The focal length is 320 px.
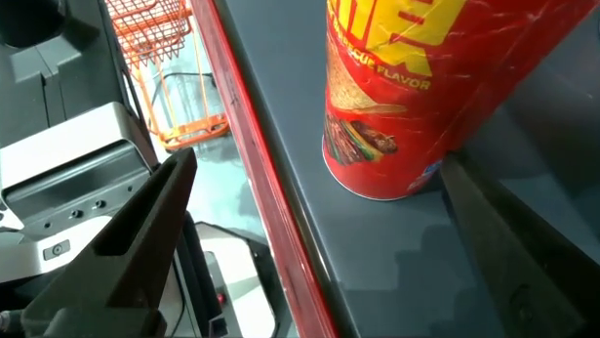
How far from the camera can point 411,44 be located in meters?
0.07

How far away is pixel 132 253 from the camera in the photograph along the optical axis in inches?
2.91

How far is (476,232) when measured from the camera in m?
0.10

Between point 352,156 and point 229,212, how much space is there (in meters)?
1.17

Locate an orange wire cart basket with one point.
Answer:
(154, 33)

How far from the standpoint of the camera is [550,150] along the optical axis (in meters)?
0.19

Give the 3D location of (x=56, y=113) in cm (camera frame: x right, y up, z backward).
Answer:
(-26.8, 6.1, -34.3)

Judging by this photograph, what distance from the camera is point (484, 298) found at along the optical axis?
0.552 ft

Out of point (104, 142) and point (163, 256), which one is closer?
point (163, 256)

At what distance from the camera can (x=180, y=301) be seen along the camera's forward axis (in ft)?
0.97

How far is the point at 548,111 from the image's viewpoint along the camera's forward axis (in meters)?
0.20

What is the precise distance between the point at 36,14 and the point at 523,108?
47.5 centimetres

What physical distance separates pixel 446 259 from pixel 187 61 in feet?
5.24

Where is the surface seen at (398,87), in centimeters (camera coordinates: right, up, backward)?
(2.7, 2.3, -9.0)

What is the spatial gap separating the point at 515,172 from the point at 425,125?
121 millimetres

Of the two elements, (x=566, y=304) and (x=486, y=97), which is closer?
(x=566, y=304)

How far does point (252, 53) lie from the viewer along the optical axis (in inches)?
8.98
